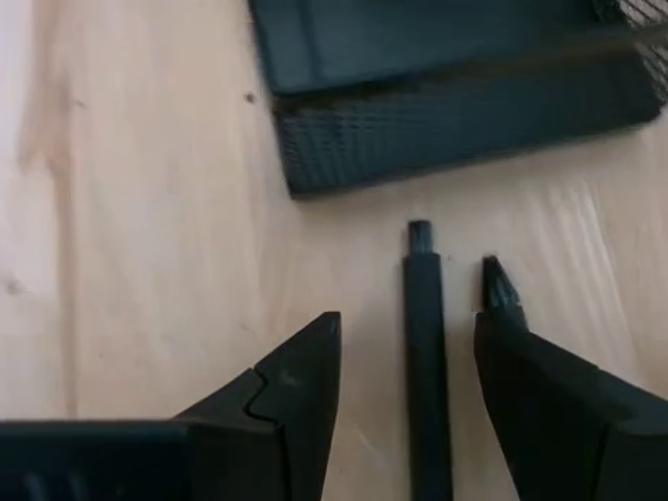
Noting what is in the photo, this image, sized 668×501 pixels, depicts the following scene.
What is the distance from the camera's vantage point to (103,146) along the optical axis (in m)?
0.12

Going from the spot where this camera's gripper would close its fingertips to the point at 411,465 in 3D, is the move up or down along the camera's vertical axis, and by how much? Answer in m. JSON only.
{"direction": "down", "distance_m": 0.032}

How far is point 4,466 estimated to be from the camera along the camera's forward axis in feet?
0.12

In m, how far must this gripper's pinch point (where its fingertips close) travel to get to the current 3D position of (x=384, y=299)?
0.01

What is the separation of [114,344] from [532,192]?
0.12m

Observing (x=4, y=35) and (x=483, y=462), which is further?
(x=4, y=35)

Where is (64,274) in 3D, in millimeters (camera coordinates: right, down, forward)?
(-68, 6, 118)

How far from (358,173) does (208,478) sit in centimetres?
9.0

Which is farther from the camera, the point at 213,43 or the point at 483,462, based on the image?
the point at 213,43

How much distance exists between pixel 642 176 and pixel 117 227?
144mm

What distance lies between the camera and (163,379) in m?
0.11

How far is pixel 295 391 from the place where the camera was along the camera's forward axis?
67 millimetres

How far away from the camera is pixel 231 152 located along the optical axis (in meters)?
0.12

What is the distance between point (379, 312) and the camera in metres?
0.11

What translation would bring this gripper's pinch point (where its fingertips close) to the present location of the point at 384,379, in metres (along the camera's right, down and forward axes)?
(-0.005, 0.013, 0.003)

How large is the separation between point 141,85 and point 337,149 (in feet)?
0.20

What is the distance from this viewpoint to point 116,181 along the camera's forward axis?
0.403ft

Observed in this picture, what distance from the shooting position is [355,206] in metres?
0.12

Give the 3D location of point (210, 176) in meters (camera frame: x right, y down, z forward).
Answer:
(-0.033, -0.020, 0.123)

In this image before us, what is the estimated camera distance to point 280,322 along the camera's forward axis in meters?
0.11

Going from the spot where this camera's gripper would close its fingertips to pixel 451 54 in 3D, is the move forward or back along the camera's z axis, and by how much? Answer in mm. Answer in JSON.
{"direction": "forward", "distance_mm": 19}

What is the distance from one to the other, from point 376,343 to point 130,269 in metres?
0.07

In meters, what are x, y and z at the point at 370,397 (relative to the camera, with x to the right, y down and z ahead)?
(0.009, 0.036, 0.110)

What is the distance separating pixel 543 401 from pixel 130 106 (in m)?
0.12

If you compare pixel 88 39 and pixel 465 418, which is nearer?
pixel 465 418
